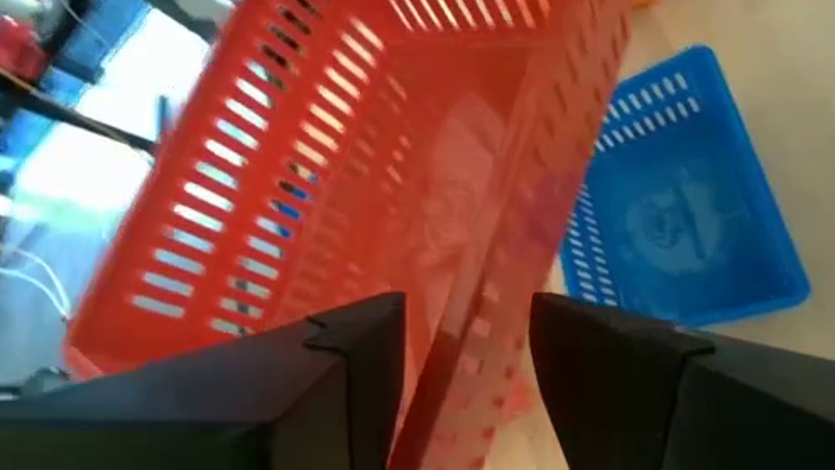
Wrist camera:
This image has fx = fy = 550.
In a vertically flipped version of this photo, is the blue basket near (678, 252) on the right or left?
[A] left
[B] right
[B] right
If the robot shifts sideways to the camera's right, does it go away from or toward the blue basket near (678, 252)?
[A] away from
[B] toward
[B] toward
